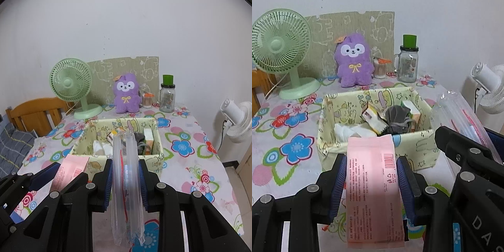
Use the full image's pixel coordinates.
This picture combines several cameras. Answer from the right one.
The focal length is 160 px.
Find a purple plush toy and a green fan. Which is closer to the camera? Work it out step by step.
Purple plush toy: pixel (354, 60), depth ≈ 55.7 cm
Green fan: pixel (279, 50), depth ≈ 38.8 cm
Comparison: 38.8 < 55.7
Closer to the camera: green fan
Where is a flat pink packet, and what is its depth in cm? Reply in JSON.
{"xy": [373, 190], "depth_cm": 10.3}
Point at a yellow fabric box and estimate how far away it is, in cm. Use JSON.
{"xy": [423, 144], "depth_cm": 23.2}
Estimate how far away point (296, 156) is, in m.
0.31
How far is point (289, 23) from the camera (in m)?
0.36
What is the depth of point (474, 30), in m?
0.64
